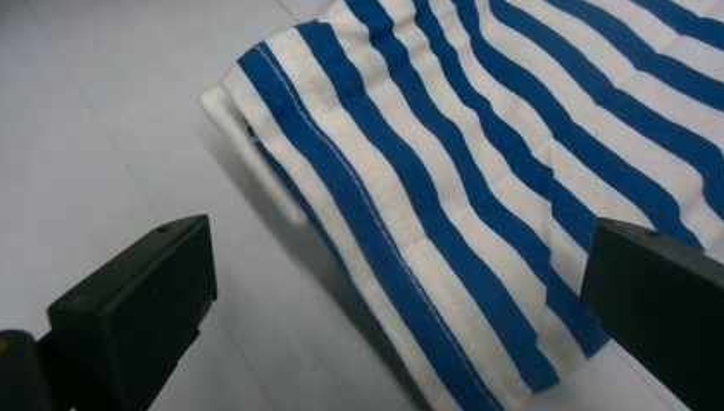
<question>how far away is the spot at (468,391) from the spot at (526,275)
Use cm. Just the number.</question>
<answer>3.4</answer>
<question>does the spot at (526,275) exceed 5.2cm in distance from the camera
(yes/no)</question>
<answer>yes</answer>
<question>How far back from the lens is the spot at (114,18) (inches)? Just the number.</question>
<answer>6.7</answer>
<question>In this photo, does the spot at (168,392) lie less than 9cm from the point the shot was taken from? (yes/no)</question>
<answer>no</answer>
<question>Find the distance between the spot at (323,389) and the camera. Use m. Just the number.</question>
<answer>0.116</answer>
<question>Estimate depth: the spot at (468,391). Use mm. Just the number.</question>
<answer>95</answer>
